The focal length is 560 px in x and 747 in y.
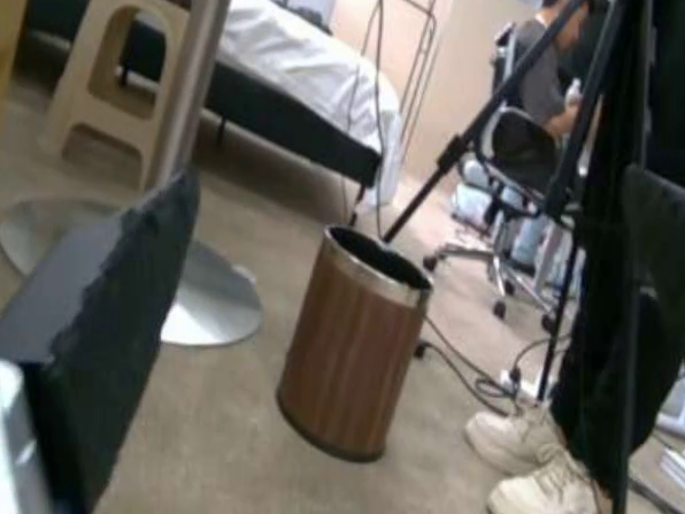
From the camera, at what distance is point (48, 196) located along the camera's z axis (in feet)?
4.604

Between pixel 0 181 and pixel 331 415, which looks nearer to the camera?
pixel 331 415

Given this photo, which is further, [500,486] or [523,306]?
[523,306]

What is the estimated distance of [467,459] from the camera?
1244mm

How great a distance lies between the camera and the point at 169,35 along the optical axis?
5.648ft

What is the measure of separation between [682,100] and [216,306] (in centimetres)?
99.6

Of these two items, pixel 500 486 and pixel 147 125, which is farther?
pixel 147 125

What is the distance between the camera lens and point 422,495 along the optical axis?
1.049 m

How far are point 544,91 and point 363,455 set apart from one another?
5.892 feet

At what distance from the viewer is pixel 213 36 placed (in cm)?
117.8

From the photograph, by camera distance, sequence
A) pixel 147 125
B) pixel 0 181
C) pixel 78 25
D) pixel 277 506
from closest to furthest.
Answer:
pixel 277 506
pixel 0 181
pixel 147 125
pixel 78 25

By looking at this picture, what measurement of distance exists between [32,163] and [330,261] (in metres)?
0.978

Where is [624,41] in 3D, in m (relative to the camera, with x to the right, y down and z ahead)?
(0.546, -0.312, 1.030)

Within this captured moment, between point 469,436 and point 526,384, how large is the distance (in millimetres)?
449

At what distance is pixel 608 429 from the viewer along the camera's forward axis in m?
1.055

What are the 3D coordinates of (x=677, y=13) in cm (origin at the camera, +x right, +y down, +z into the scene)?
(60.8, -33.1, 95.6)

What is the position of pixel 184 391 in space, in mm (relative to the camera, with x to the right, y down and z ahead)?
(-273, 172, 999)

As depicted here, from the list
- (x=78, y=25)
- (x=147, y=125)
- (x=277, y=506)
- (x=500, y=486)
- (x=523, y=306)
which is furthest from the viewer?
(x=523, y=306)

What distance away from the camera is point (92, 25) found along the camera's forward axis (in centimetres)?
168.0

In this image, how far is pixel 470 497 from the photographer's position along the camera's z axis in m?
1.124

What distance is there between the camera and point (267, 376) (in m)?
1.158

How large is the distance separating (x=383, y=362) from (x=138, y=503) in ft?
1.424

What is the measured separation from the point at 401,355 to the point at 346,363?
0.339 ft
